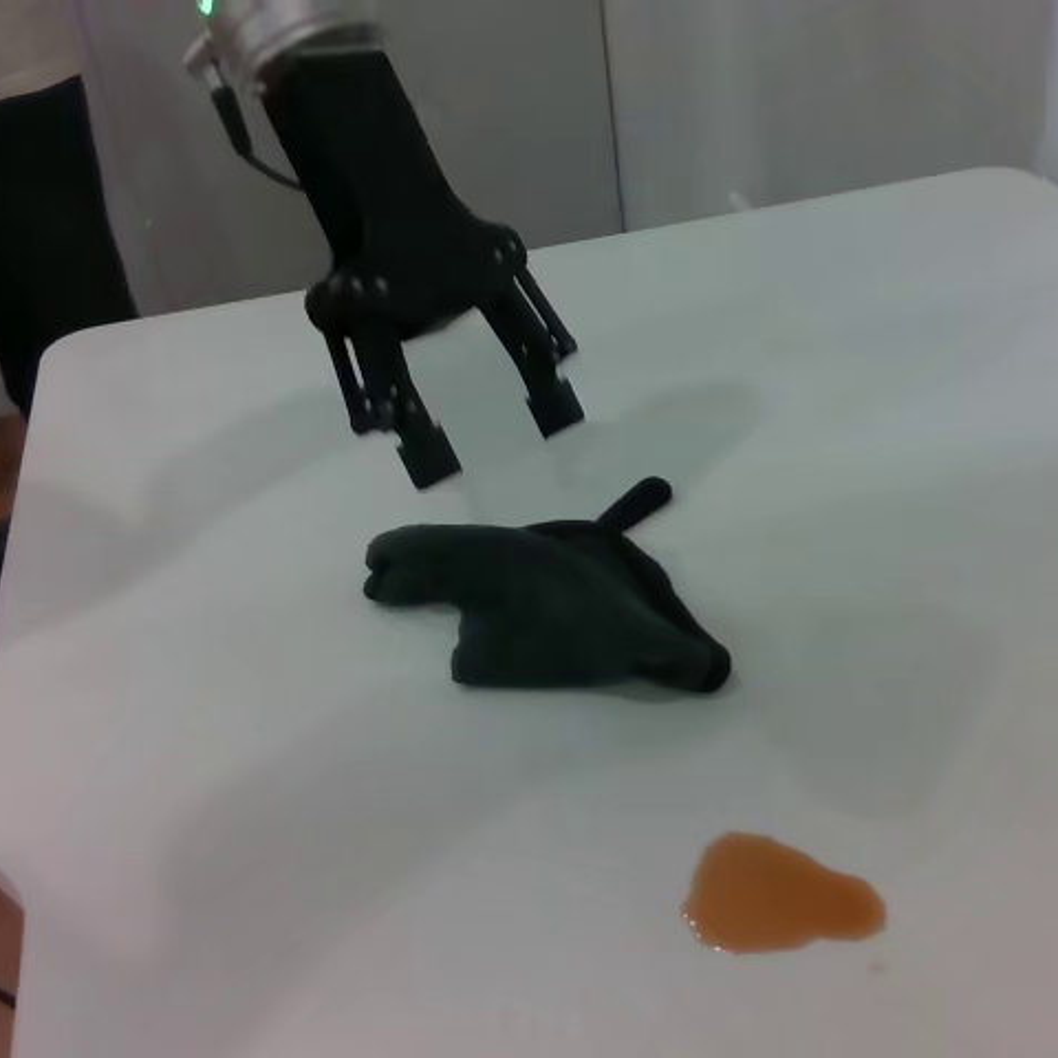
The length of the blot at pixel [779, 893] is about 0.053 meters.
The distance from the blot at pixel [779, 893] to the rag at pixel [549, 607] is 0.125 meters.
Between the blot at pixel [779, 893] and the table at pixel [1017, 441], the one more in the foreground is the blot.
